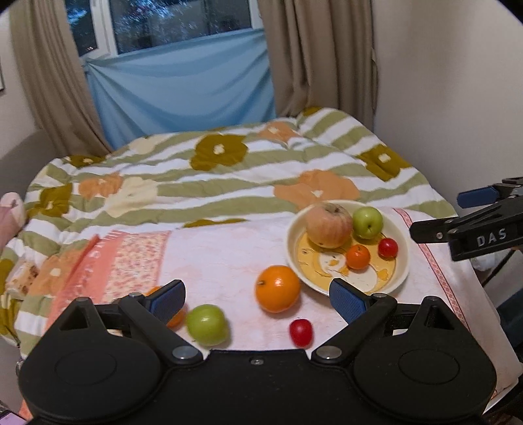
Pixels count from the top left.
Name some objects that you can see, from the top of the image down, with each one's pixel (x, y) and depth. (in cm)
1. beige curtain: [320, 52], 99.4 cm
2. blue cloth: [204, 83], 127.9 cm
3. floral striped blanket: [278, 168], 87.3 cm
4. green apple: [367, 222], 35.2 cm
5. white bowl: [296, 229], 38.9 cm
6. small red fruit: [388, 248], 33.4 cm
7. orange fruit: [358, 257], 32.4 cm
8. orange fruit: [278, 287], 28.7 cm
9. orange fruit: [179, 316], 30.6 cm
10. green apple: [208, 324], 26.1 cm
11. small red fruit: [301, 330], 26.7 cm

